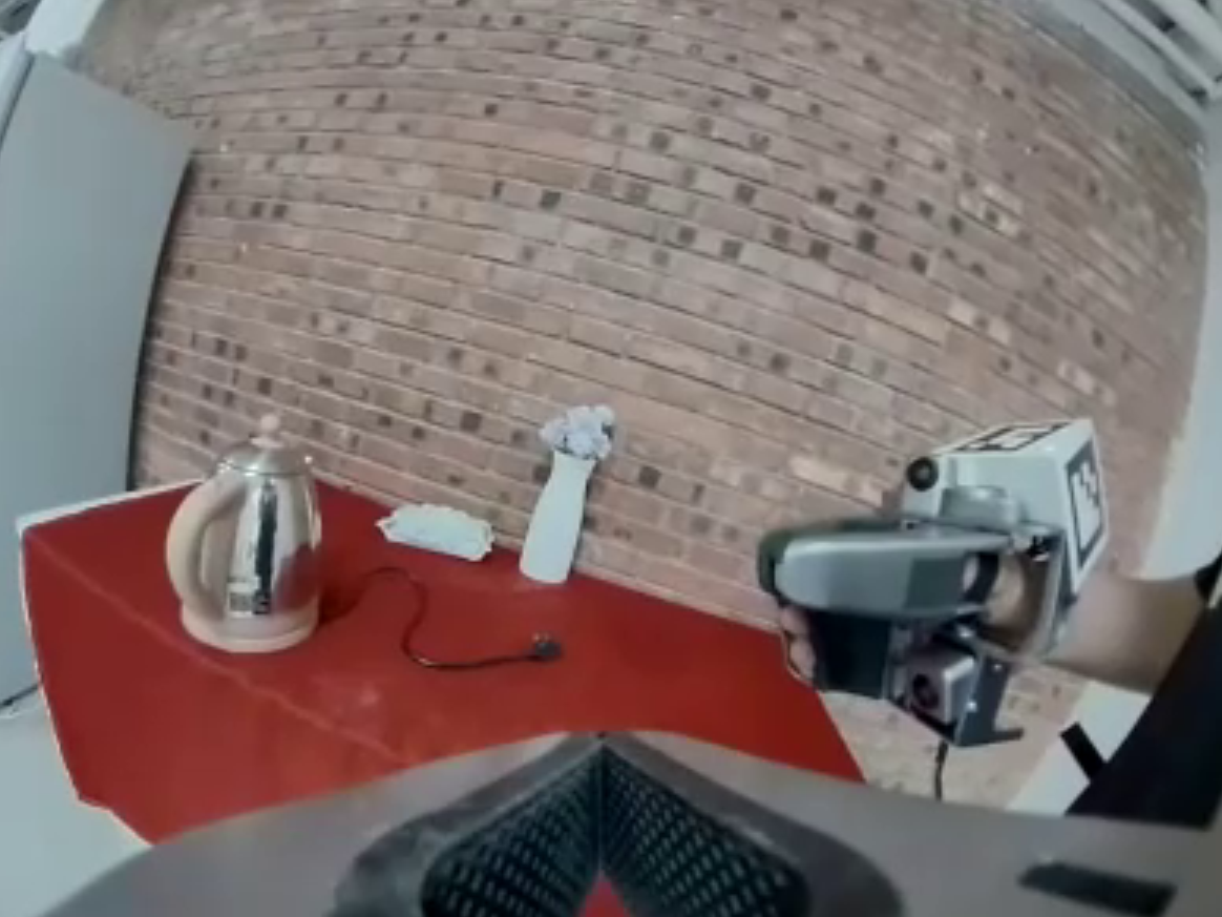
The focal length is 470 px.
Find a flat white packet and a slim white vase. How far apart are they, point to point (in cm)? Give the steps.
Flat white packet: at (436, 527), depth ≈ 85.2 cm
Slim white vase: at (559, 508), depth ≈ 86.2 cm
Difference in the image plane ≈ 23.0 cm
Depth difference = 86.2 - 85.2 = 1.0 cm
Total distance = √(difference in the image plane² + depth difference²) = √(23.0² + 1.0²) = 23.0 cm
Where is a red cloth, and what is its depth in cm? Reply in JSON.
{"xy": [307, 729], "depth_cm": 37.7}
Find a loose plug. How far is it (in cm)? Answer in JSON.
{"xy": [540, 653], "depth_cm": 61.3}
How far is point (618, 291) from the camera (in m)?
0.88
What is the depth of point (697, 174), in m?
0.82
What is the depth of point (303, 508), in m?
0.47
